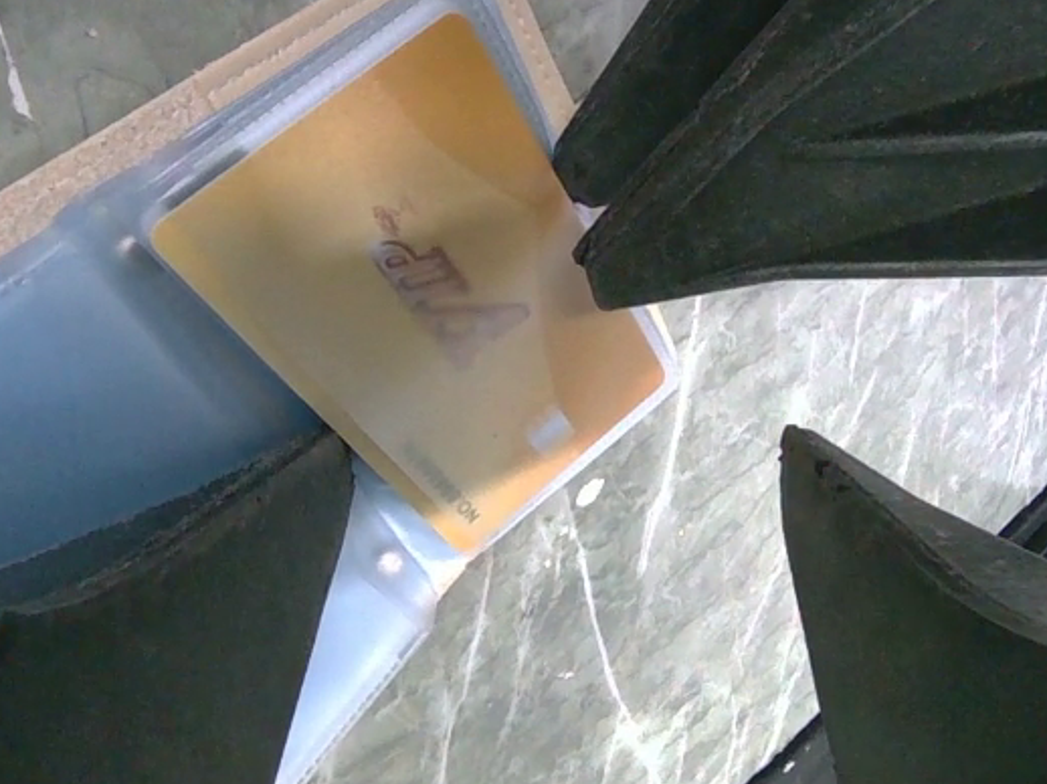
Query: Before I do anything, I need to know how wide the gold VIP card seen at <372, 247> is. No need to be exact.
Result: Roughly 2 in.
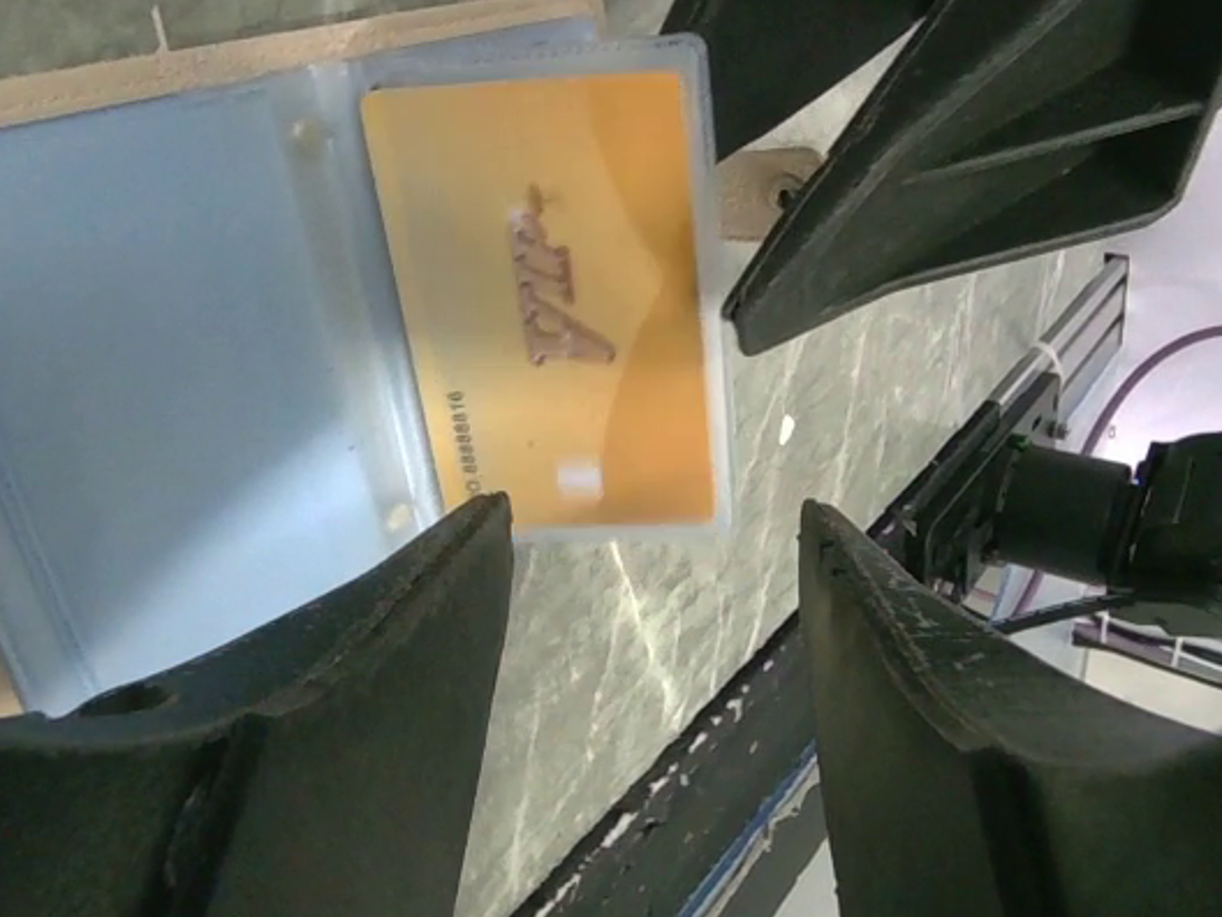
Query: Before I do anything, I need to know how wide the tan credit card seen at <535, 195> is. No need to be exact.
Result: Roughly 2 in.
